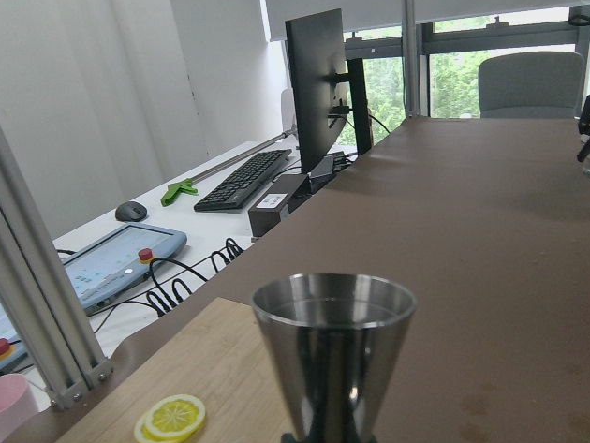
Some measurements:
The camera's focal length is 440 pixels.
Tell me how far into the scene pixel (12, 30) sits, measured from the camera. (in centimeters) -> Estimated at 215.8cm.
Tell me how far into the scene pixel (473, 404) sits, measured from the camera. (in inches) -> Close to 16.7in.
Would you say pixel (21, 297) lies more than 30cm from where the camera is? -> yep
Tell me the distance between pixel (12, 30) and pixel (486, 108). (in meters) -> Around 2.396m, point to point.
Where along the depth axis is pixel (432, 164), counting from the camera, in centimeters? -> It's roughly 100.8cm from the lens.
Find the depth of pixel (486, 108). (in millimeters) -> 2185mm from the camera.
